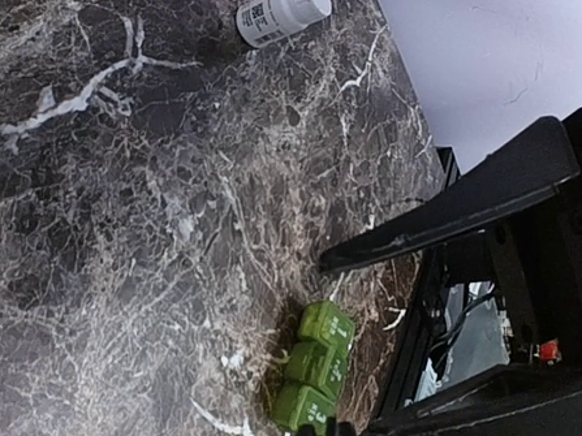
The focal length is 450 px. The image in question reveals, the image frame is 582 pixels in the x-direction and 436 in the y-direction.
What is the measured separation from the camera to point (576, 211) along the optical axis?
114 millimetres

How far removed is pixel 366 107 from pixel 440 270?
0.224m

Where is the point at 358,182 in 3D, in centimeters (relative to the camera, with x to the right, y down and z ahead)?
(6.0, -3.1, 39.4)

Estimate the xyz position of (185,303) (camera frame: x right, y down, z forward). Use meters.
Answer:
(-0.054, 0.044, 0.222)

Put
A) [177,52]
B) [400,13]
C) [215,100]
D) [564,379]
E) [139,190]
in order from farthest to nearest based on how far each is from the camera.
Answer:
[400,13] > [215,100] > [177,52] > [139,190] > [564,379]

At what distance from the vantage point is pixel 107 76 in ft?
0.643

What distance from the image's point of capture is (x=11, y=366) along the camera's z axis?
0.471 feet

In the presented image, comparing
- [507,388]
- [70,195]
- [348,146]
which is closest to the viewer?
[507,388]

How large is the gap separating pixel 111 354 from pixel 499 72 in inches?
23.72

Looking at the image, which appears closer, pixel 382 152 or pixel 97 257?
pixel 97 257

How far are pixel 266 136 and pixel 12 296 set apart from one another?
0.624 ft

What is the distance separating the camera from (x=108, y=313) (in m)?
0.185

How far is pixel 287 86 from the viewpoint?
320 millimetres

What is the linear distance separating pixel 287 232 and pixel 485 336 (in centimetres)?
58.6

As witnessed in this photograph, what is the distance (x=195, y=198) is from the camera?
236 mm

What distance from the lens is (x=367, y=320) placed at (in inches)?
14.88

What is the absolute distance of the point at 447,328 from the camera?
541 millimetres

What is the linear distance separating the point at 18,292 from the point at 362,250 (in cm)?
13.2

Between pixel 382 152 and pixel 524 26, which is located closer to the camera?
pixel 382 152

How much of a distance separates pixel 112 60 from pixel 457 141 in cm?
59.1

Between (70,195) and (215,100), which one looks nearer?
(70,195)

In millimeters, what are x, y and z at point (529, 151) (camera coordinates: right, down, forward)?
(66, -18, 111)

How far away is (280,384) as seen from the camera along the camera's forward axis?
0.273 metres
